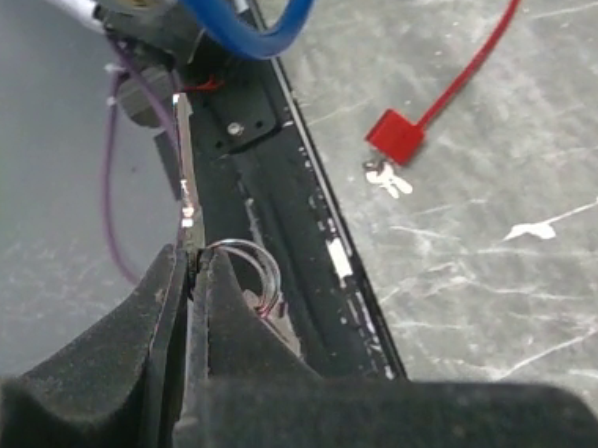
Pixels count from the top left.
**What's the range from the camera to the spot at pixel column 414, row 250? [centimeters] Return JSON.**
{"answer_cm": 53.0}

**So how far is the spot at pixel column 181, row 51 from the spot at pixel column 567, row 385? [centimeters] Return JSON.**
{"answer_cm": 35.1}

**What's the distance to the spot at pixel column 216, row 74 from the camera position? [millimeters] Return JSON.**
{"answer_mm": 580}

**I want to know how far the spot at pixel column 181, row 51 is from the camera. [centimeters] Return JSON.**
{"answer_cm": 48.2}

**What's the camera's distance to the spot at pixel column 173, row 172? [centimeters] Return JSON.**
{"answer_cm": 60.1}

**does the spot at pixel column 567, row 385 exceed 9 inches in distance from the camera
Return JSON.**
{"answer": true}

